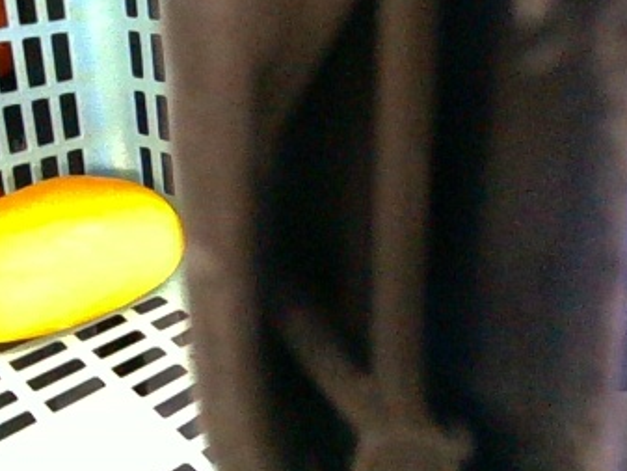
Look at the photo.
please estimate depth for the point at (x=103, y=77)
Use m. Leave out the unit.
0.328
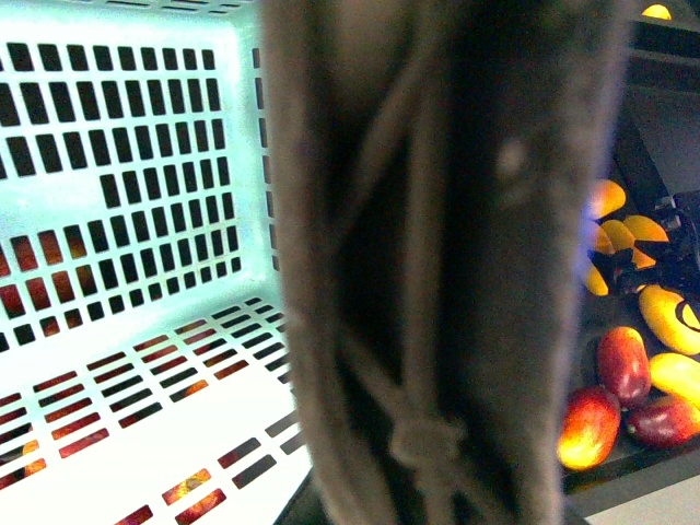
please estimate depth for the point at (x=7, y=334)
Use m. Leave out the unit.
0.261
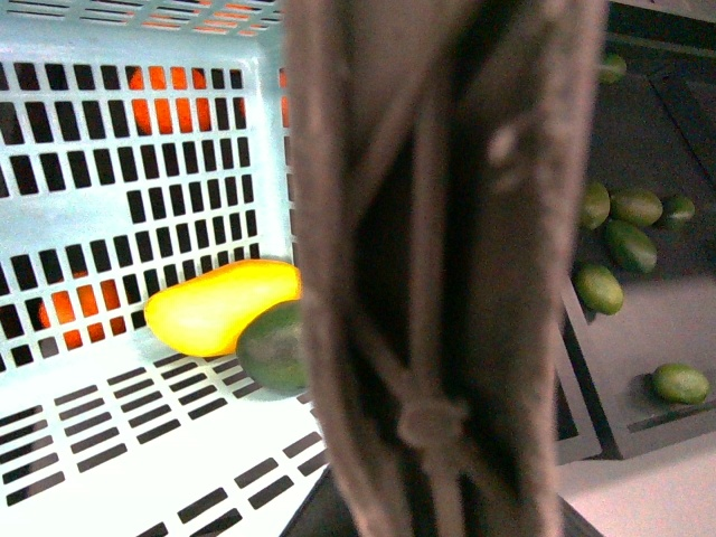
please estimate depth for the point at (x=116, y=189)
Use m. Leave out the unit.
0.267
